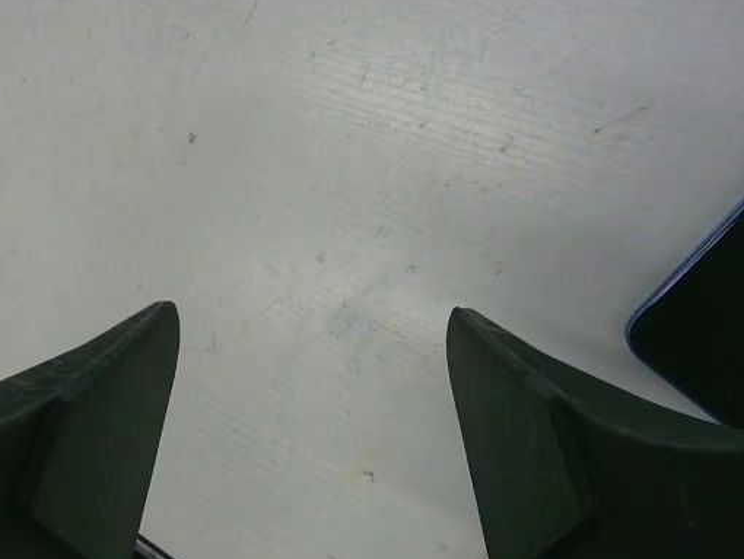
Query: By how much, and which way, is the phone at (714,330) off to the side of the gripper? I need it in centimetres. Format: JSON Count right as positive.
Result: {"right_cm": 14.8}
